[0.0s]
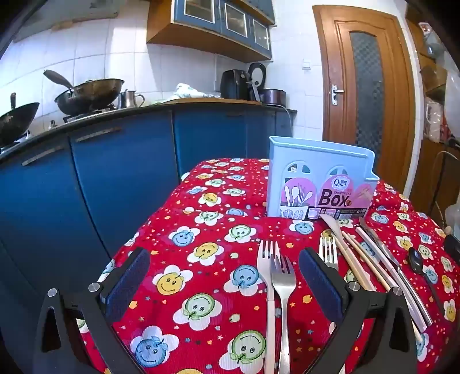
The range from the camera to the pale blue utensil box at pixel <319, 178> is 21.5 centimeters.
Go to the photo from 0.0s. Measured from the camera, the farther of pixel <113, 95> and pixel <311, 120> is pixel <311, 120>.
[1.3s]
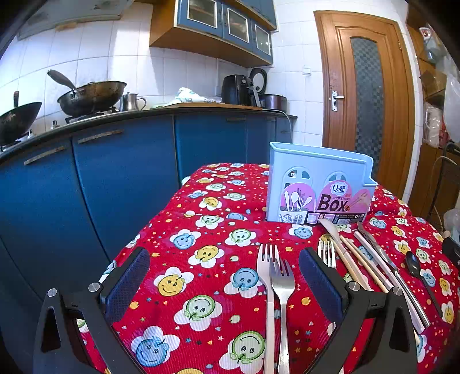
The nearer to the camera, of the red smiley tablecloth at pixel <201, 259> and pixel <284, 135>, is the red smiley tablecloth at pixel <201, 259>.
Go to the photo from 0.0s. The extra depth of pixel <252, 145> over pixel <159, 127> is 47.2 centimeters.
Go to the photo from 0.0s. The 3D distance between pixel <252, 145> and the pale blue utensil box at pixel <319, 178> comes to 87.0 centimeters.
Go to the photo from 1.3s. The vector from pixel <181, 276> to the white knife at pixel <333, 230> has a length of 20.0 centimeters.
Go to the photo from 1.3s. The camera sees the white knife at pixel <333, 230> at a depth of 20.7 centimeters.
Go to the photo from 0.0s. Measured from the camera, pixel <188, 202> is 31.0 centimeters away.
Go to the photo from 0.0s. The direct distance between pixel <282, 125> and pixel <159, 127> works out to 104.6 centimeters.
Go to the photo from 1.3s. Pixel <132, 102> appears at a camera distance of 77.3 centimeters.
